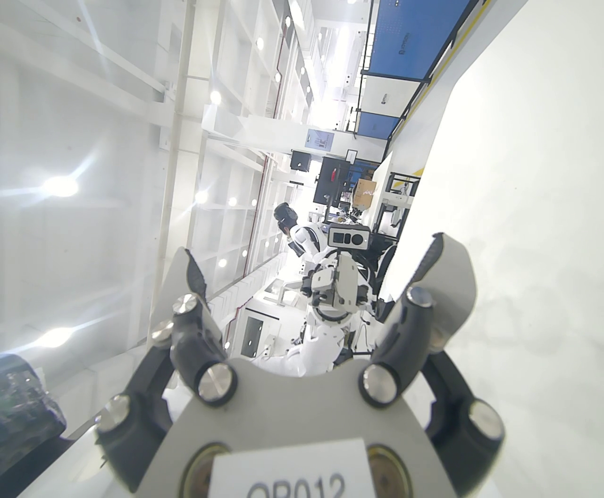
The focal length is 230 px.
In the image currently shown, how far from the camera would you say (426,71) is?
2.973 metres

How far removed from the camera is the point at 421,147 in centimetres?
277.4

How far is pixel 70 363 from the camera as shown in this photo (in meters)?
3.484

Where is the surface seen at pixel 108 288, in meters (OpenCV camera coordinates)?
(-3.588, 0.928, 3.781)

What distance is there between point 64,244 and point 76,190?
2.619 feet

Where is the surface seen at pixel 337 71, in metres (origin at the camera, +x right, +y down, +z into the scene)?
(0.797, -4.175, 5.299)

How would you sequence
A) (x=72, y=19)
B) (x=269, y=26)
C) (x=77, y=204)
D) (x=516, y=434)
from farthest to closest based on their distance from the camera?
(x=269, y=26) → (x=77, y=204) → (x=72, y=19) → (x=516, y=434)

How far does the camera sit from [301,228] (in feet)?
5.947

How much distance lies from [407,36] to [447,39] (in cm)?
44.8

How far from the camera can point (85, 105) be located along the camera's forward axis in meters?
2.790

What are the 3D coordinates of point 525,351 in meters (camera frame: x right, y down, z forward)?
(0.198, 0.103, 0.191)

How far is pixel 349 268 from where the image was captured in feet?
0.798

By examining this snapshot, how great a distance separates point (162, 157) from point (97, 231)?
5.757 ft

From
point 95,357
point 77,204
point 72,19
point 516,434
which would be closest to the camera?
point 516,434

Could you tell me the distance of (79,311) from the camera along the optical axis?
3398 mm

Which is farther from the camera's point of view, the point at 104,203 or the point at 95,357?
the point at 95,357

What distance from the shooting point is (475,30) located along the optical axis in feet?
6.460

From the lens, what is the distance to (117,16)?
280.6 cm

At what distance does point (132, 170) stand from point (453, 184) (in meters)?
4.706

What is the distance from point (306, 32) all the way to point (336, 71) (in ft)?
3.825

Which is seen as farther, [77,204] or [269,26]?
[269,26]

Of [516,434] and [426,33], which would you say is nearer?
[516,434]

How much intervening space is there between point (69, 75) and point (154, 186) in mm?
1866
